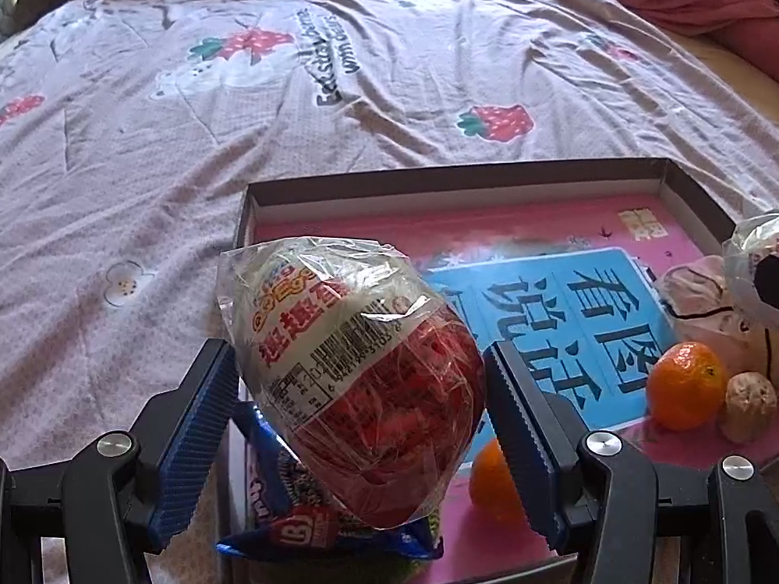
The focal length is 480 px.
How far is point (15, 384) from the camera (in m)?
0.188
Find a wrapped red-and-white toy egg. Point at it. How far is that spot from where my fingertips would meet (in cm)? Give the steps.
Where the fingertips would meet: pixel (363, 349), depth ≈ 13.1 cm
Wrapped red-and-white toy egg: pixel (357, 376), depth ≈ 9.6 cm
Forward = object depth − fingertip depth = 9.6 − 13.1 = -3.5 cm
Right of the fingertips ≈ -0.1 cm
Down from the fingertips ≈ -0.3 cm
Distance = √(forward² + right² + down²) = √((-3.5)² + (-0.1)² + (-0.3)²) = 3.5 cm
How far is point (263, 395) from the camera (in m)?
0.104
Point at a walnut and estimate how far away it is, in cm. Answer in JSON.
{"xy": [751, 395], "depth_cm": 15.6}
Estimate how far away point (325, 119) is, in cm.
38.6
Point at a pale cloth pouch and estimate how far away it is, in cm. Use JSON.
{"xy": [700, 298], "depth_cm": 20.6}
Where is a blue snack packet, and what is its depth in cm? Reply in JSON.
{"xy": [310, 524], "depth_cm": 11.9}
